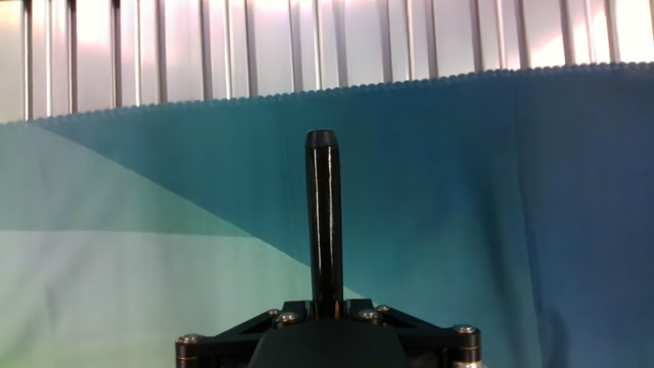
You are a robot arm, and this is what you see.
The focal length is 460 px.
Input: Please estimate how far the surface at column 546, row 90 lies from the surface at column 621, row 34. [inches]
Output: ~3.3 in.
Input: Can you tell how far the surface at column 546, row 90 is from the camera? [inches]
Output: ~15.7 in.
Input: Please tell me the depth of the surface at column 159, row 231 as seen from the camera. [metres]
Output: ~0.395 m.
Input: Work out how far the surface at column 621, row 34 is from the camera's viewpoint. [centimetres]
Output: ~40.3 cm.
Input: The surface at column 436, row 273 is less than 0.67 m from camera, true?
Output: Yes.
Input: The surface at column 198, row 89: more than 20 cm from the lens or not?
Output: Yes.
